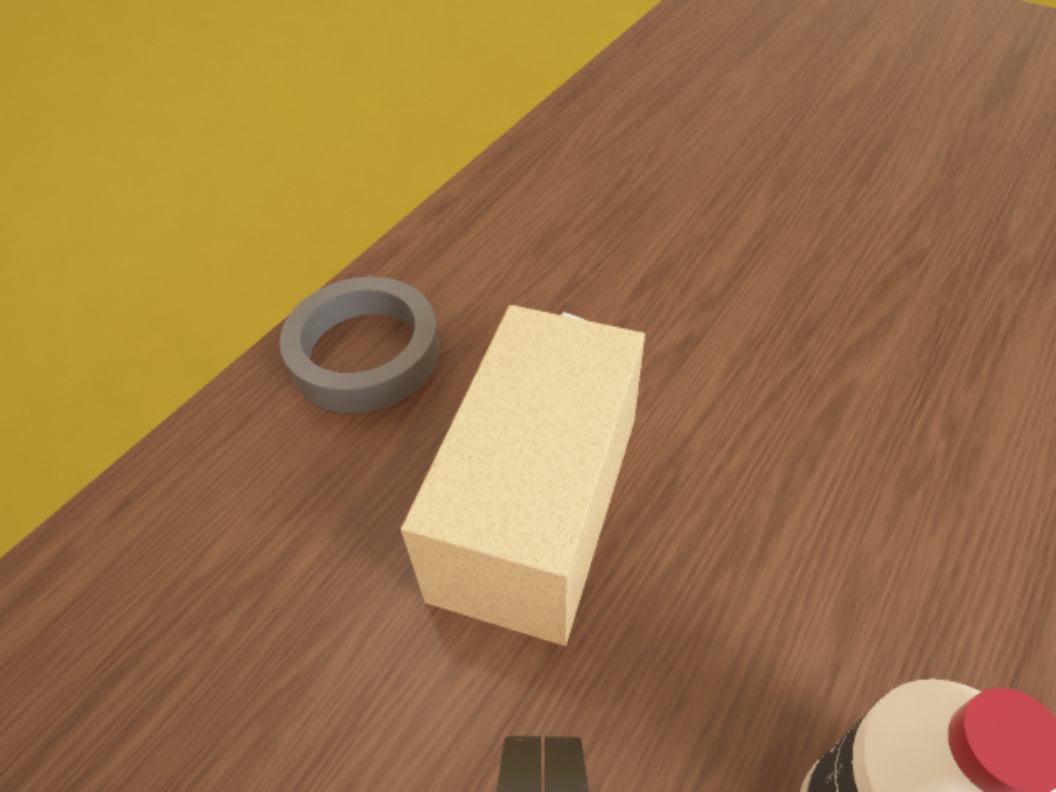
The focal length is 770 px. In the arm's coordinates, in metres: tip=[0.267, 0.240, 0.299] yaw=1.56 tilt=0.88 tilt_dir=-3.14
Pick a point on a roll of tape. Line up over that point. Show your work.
Roll of tape: at (348, 306)
Going straight down, the gripper lands: below the image
Error right in the image ≈ -0.143 m
Error up in the image ≈ 0.349 m
Image right, in the arm's axes = (cos(yaw), sin(yaw)) = (cos(1.56), sin(1.56)) = (0.011, 1.000)
Image up, in the arm's axes = (-sin(yaw), cos(yaw)) = (-1.000, 0.011)
Move = error right × image right + error up × image up = -0.143 × (0.011, 1.000) + 0.349 × (-1.000, 0.011) = (-0.351, -0.139) m
Goal = tip + move = (0.267, 0.240) + (-0.351, -0.139) = (-0.084, 0.101) m
Distance to move = √((-0.351)² + (-0.139)²) = 0.378 m
Already lined up (within 0.02 m)? 0.378 ≥ 0.02, so no
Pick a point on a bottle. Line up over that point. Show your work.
Bottle: at (944, 743)
Going straight down, the gripper lands: below the image
Error right in the image ≈ 0.127 m
Error up in the image ≈ 0.033 m
Image right, in the arm's axes = (cos(yaw), sin(yaw)) = (cos(1.56), sin(1.56)) = (0.011, 1.000)
Image up, in the arm's axes = (-sin(yaw), cos(yaw)) = (-1.000, 0.011)
Move = error right × image right + error up × image up = 0.127 × (0.011, 1.000) + 0.033 × (-1.000, 0.011) = (-0.032, 0.127) m
Goal = tip + move = (0.267, 0.240) + (-0.032, 0.127) = (0.235, 0.367) m
Distance to move = √((-0.032)² + 0.127²) = 0.131 m
Already lined up (within 0.02 m)? 0.131 ≥ 0.02, so no
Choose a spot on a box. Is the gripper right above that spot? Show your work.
Box: at (527, 474)
Going straight down, the gripper lands: below the image
Error right in the image ≈ -0.012 m
Error up in the image ≈ 0.162 m
Image right, in the arm's axes = (cos(yaw), sin(yaw)) = (cos(1.56), sin(1.56)) = (0.011, 1.000)
Image up, in the arm's axes = (-sin(yaw), cos(yaw)) = (-1.000, 0.011)
Move = error right × image right + error up × image up = -0.012 × (0.011, 1.000) + 0.162 × (-1.000, 0.011) = (-0.162, -0.010) m
Goal = tip + move = (0.267, 0.240) + (-0.162, -0.010) = (0.105, 0.230) m
Distance to move = √((-0.162)² + (-0.010)²) = 0.162 m
Lined up (within 0.02 m)? 0.162 ≥ 0.02, so no
